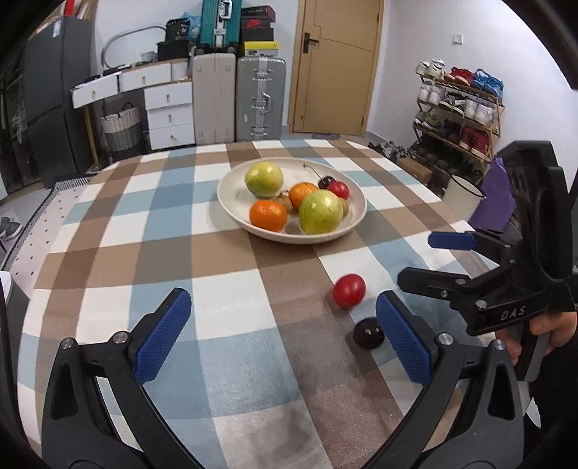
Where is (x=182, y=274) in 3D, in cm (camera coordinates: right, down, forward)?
(-12.6, 6.0, 25.4)

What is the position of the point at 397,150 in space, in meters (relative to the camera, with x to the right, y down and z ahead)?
(1.252, -0.831, 2.096)

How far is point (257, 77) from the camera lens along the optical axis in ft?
4.935

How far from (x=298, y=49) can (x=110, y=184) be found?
8.061ft

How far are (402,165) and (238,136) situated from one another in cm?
148.0

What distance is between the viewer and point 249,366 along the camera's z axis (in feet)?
0.584

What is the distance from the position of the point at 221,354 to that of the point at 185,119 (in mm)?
1977

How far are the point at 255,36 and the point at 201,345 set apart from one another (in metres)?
2.166

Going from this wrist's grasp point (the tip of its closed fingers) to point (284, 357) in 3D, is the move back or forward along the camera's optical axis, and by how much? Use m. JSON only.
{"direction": "forward", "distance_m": 0.058}

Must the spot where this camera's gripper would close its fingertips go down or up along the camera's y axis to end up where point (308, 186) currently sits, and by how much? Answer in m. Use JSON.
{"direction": "up", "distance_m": 0.098}

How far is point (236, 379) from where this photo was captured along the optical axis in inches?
6.53

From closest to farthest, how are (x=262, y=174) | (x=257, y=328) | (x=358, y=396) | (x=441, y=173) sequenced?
1. (x=358, y=396)
2. (x=257, y=328)
3. (x=262, y=174)
4. (x=441, y=173)

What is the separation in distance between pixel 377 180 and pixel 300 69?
2283mm

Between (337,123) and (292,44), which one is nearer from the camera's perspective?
(292,44)

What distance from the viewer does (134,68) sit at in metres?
1.188

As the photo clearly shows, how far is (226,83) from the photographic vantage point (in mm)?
1514

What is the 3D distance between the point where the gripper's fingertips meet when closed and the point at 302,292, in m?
0.131

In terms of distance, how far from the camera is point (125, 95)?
4.994ft

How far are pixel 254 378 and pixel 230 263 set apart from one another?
0.489 feet

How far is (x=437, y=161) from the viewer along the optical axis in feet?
5.207

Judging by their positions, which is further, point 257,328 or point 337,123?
point 337,123

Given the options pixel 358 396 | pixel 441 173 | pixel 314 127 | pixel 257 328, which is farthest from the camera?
pixel 314 127

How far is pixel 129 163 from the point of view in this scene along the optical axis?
49.9 centimetres

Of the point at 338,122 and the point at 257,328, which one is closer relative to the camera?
the point at 257,328

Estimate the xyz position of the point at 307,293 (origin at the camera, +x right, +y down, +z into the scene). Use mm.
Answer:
(29, 79, 251)

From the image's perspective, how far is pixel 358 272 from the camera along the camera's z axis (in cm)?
27.9

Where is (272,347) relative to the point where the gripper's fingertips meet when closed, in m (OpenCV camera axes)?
(-0.010, 0.085, 0.065)
